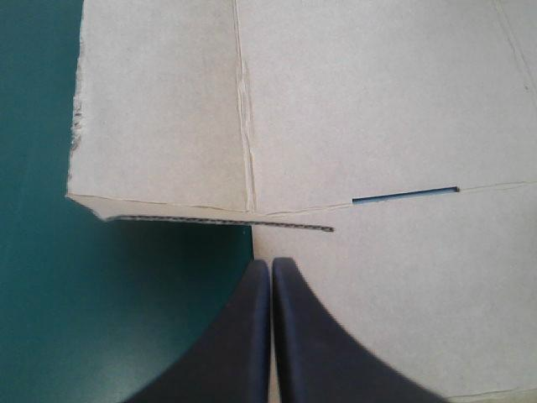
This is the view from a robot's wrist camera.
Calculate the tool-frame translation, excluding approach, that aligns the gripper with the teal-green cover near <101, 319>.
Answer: left by 9.2 cm, down by 8.3 cm
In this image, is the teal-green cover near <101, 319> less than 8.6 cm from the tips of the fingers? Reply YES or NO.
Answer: NO
